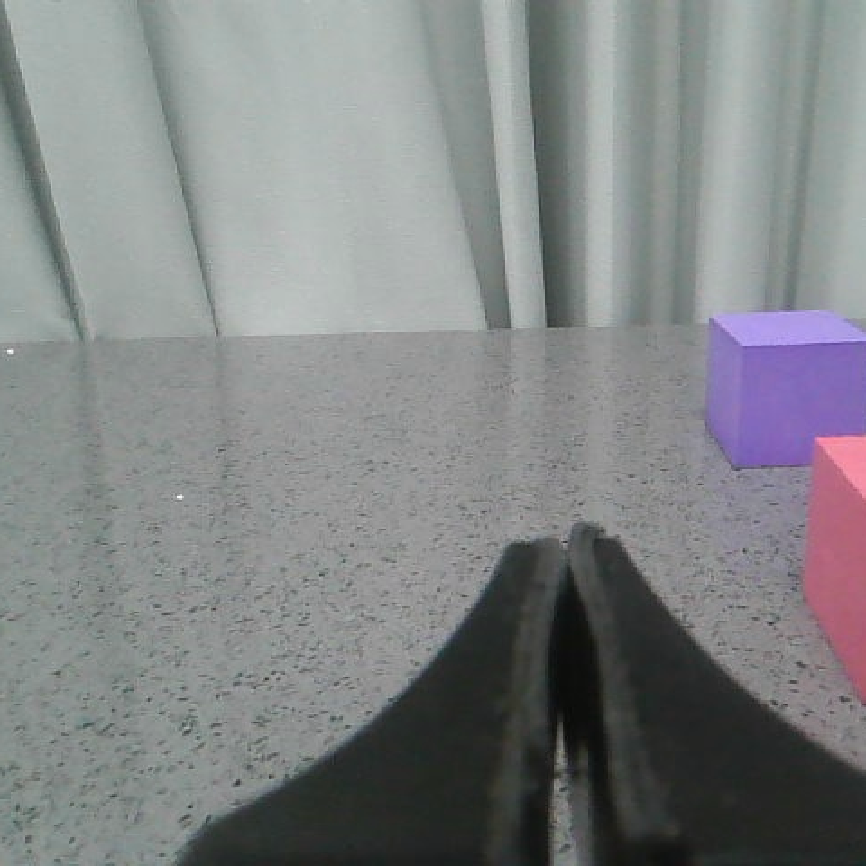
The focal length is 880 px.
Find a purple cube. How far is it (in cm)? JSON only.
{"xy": [789, 374], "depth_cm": 39.6}
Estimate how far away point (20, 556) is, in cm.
34.6
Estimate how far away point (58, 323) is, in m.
0.65
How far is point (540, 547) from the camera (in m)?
0.11
